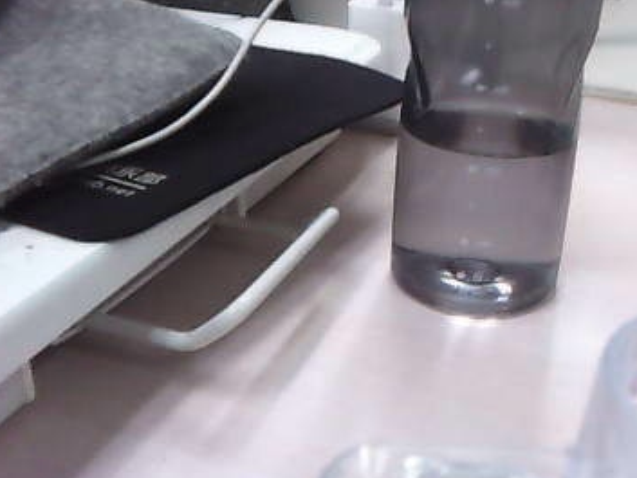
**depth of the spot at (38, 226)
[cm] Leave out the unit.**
24.5

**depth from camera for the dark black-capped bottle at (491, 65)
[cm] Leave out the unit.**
27.3

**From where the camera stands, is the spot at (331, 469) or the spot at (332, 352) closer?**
spot at (331, 469)

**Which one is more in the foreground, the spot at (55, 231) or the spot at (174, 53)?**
spot at (55, 231)

